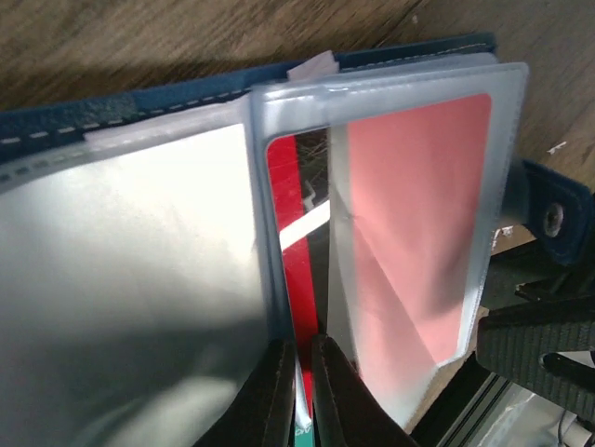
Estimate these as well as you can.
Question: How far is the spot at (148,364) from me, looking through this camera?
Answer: 67 millimetres

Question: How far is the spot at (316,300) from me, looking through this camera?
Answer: 84 millimetres

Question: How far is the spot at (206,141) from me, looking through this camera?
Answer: 59 millimetres

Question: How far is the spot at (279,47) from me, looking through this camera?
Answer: 69 millimetres

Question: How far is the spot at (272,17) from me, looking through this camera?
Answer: 66 millimetres

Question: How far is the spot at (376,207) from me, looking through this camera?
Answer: 79 millimetres

